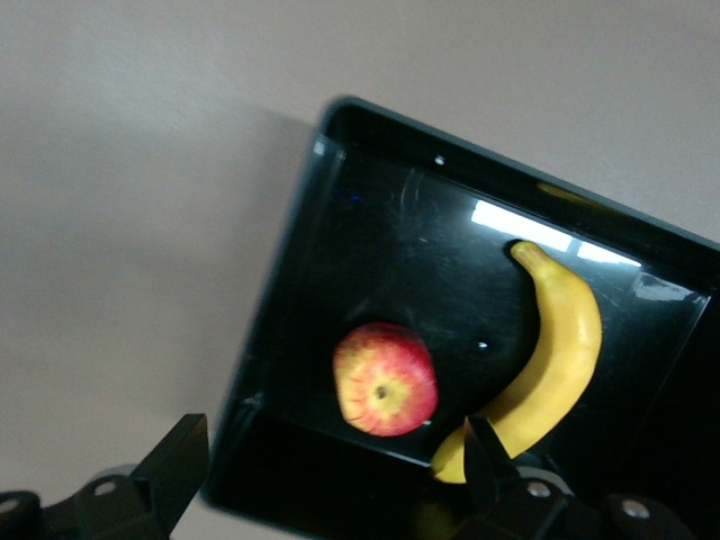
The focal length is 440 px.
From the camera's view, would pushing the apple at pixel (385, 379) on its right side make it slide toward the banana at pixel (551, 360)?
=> No.
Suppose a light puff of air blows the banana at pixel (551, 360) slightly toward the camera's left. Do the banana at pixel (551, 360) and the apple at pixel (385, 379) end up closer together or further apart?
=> Closer together.
